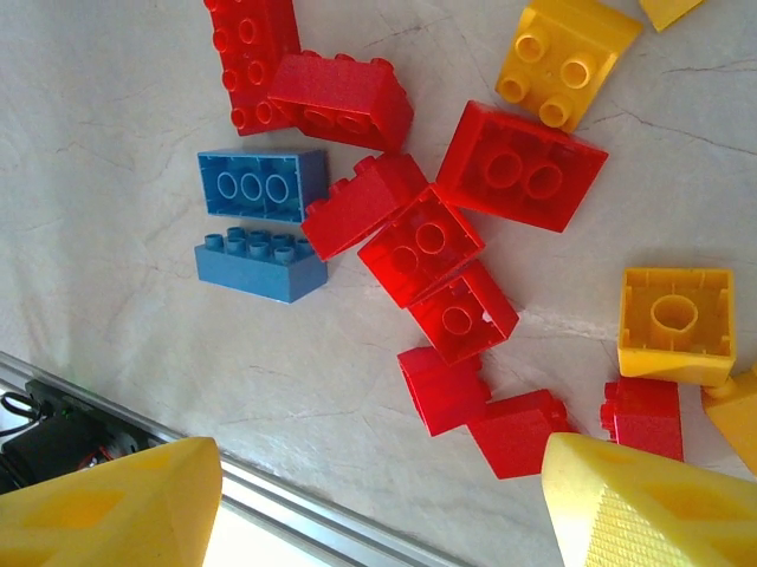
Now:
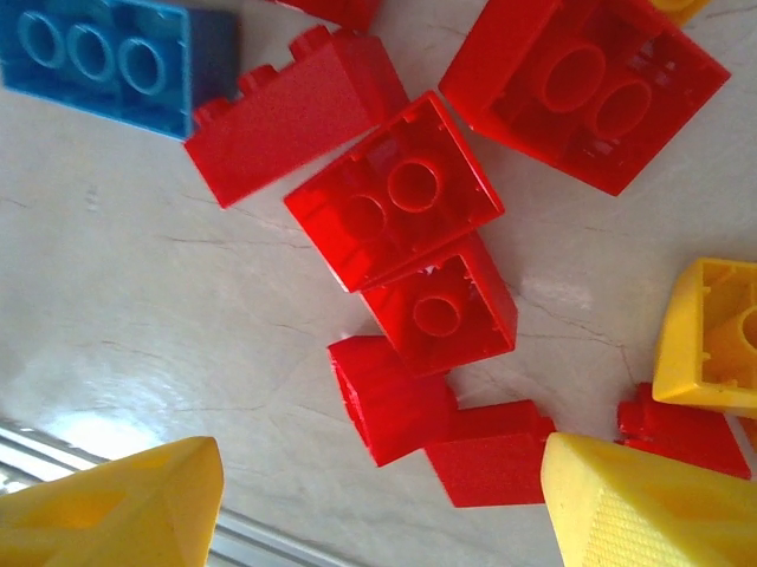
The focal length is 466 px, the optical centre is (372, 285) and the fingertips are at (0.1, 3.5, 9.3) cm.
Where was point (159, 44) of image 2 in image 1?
[285, 175]
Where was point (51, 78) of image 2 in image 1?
[230, 204]
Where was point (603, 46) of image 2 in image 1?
[517, 150]
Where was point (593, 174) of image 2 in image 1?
[540, 221]
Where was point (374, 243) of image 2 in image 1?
[413, 276]
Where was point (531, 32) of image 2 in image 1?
[467, 151]
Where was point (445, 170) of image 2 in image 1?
[447, 227]
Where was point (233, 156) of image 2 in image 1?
[328, 230]
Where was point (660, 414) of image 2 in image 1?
[628, 385]
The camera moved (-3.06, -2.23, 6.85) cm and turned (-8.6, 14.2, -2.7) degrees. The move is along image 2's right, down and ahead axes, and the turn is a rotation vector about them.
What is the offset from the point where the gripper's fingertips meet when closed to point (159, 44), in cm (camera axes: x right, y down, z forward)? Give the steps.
Match in image 1: (285, 175)
Lens distortion: small
With the camera's turn undone = (285, 175) rotated by (8.6, -14.2, 2.7) degrees = (157, 77)
Disparity in y = 77 − 44 = 33 px
Pixels from centre = 77 − 285 = -208 px
Depth = (focal length × move down − pixels from centre × move ahead) ÷ disparity = (466 × (-2.23) − (-208) × 6.85) ÷ 33 = (-1039.18 − (-1424.8)) ÷ 33 = 385.62 ÷ 33 = 11.7 cm
Right of the camera = (x − centre x) × depth ÷ focal length = (159 − 372) × 11.7 ÷ 466 = -5.3 cm
Down from the camera = (y − centre y) × depth ÷ focal length = (44 − 285) × 11.7 ÷ 466 = -6.1 cm
From the fingertips = (right, down, depth) − fingertips = (-5.3, -6.1, 11.7) − (0.1, 3.5, 9.3) = (-5.4, -9.6, 2.4) cm
Between the fingers? no
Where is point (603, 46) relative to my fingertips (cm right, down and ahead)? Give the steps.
Match in image 1: (517, 150)
Lens distortion: small
With the camera's turn undone = (517, 150) rotated by (8.6, -14.2, 2.7) degrees = (409, 83)
Disparity in x = 409 − 603 = -194 px
Pixels from centre = 409 − 372 = 37 px
Depth = (focal length × move right − pixels from centre × move ahead) ÷ disparity = (466 × (-3.06) − 37 × 6.85) ÷ (-194) = (-1425.96 − 253.45) ÷ (-194) = -1679.41 ÷ (-194) = 8.7 cm
Right of the camera = (x − centre x) × depth ÷ focal length = (603 − 372) × 8.7 ÷ 466 = 4.3 cm
Down from the camera = (y − centre y) × depth ÷ focal length = (46 − 285) × 8.7 ÷ 466 = -4.5 cm
From the fingertips = (right, down, depth) − fingertips = (4.3, -4.5, 8.7) − (0.1, 3.5, 9.3) = (4.2, -8.0, -0.6) cm
Between the fingers? no
